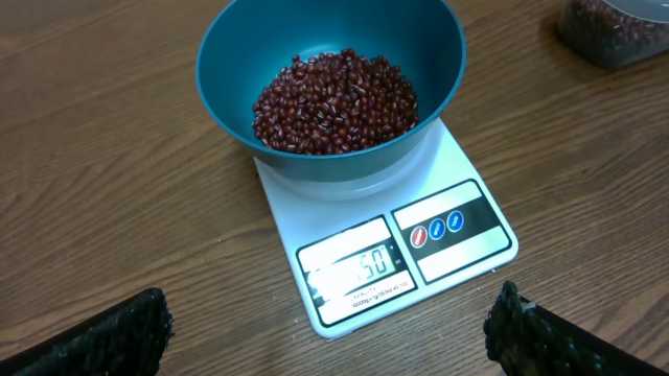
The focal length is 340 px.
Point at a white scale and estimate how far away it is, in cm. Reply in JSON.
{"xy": [391, 234], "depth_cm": 23.7}
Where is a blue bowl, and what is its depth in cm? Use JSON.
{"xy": [263, 30], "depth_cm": 26.1}
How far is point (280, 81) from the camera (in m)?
0.270
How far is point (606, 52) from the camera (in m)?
0.294
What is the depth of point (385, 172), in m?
0.231
